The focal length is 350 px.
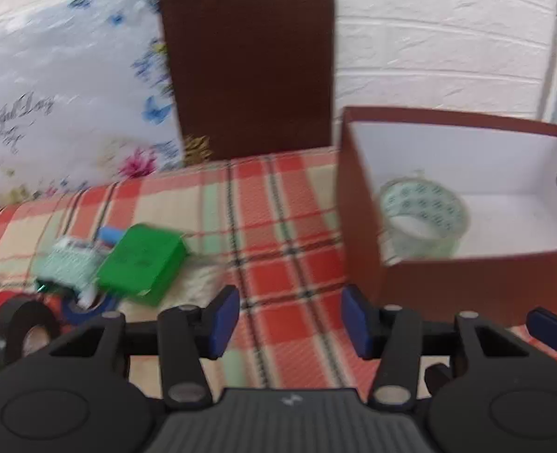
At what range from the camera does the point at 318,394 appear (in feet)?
0.200

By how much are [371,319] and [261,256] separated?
9.04 inches

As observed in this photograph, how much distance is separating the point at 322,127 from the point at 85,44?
1.111ft

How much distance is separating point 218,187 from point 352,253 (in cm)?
19.6

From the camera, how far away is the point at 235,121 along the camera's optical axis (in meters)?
0.440

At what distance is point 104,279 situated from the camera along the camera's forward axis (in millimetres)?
252

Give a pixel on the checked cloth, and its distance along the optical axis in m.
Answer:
(279, 208), 0.376 m

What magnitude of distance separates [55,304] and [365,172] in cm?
30.2

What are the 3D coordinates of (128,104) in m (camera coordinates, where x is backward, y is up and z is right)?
(-0.391, 0.153, -0.191)

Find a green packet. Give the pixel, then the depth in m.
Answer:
(141, 260), 0.263 m

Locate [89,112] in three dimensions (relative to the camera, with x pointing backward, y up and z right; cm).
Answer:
(-38.3, 14.4, -24.6)

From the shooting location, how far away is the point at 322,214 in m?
0.365

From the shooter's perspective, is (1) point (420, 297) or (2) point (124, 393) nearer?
(2) point (124, 393)

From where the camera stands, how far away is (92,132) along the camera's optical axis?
400 mm

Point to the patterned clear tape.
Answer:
[424, 213]

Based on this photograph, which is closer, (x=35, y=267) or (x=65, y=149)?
(x=35, y=267)

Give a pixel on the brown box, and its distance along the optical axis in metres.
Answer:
(507,277), 0.184 metres

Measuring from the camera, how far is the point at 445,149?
0.334 m

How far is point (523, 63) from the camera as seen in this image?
1.595ft

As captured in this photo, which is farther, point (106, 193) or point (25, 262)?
point (106, 193)

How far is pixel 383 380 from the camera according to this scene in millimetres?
65
